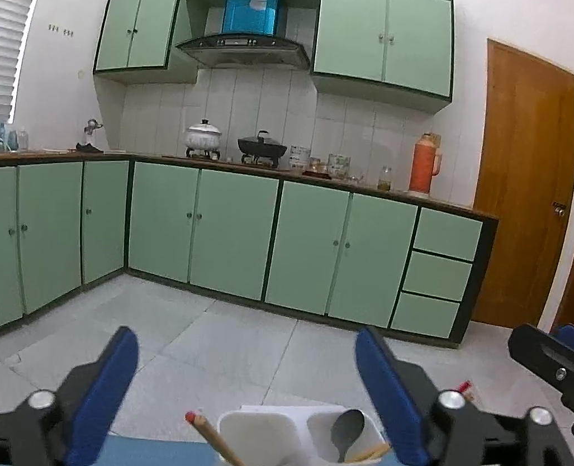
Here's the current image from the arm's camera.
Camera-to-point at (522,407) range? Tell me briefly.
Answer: Around 4 ft.
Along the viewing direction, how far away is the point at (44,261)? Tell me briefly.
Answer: About 4 ft.
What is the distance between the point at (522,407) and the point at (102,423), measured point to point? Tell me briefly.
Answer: Just about 6 ft.
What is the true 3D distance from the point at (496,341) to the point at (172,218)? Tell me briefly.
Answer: About 7 ft, straight-line.
